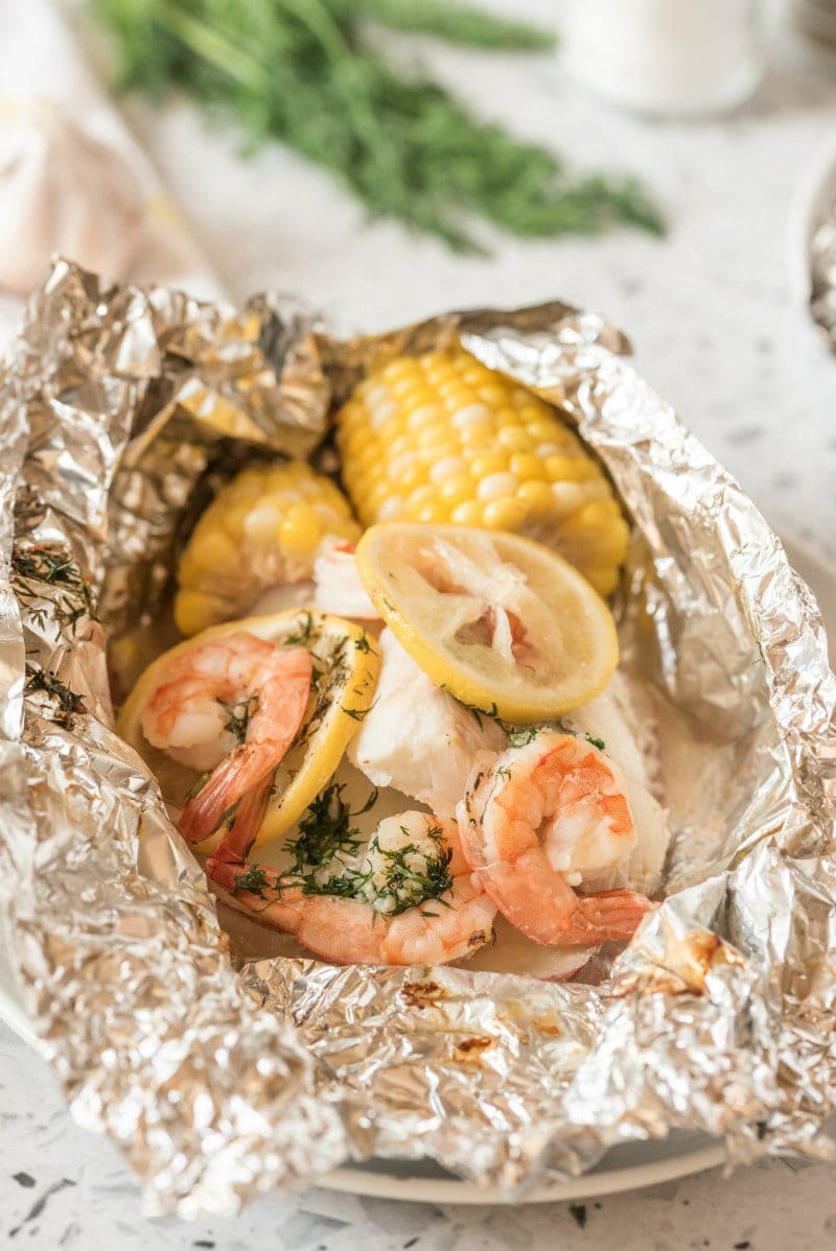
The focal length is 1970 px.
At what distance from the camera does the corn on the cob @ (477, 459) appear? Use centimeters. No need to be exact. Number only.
47
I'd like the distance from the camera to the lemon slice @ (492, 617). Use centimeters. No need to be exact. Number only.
43
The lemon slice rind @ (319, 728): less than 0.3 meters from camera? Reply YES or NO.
NO.
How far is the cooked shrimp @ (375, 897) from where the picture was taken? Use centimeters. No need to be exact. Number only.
40
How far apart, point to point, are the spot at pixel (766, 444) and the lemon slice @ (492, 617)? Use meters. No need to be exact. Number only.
0.17
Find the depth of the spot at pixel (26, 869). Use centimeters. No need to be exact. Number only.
37
